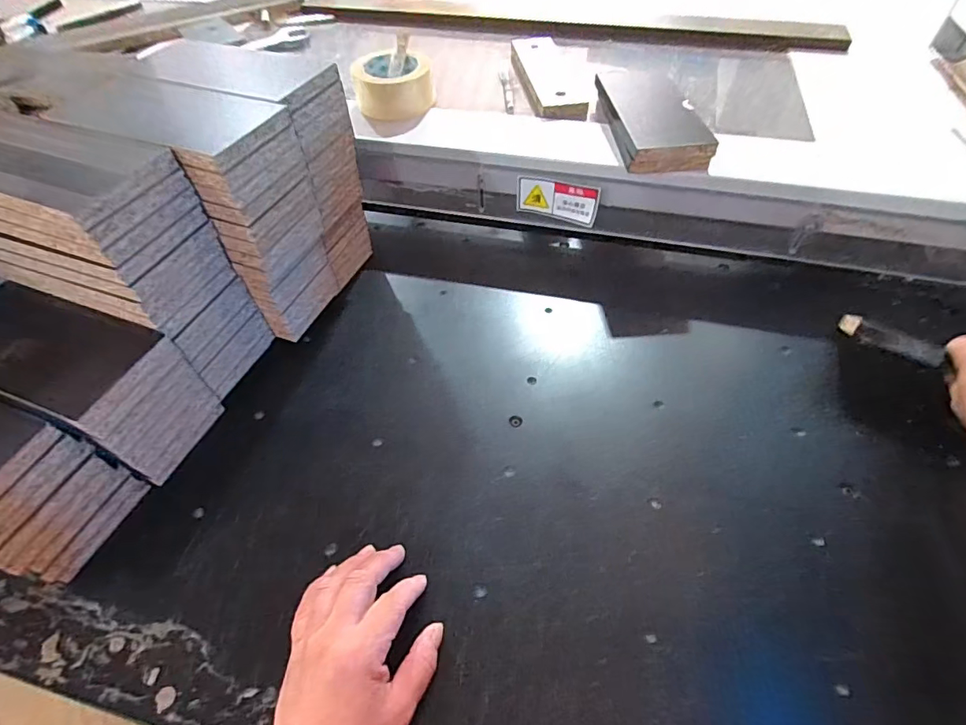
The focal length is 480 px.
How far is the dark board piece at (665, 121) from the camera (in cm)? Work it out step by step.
Opposite edges: (596, 75), (707, 170)
Physical size ≈ 17.6 cm
Size in the image = √((707 - 596)² + (170 - 75)²) = 146 px
Depth = focal length · physical size / size in the image = 480 · 17.6 / 146 = 57.9 cm
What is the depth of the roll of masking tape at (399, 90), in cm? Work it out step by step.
Opposite edges: (352, 86), (434, 86)
Physical size ≈ 10.9 cm
Size in the image = 434 - 352 = 82 px
Depth = focal length · physical size / size in the image = 480 · 10.9 / 82 = 63.8 cm
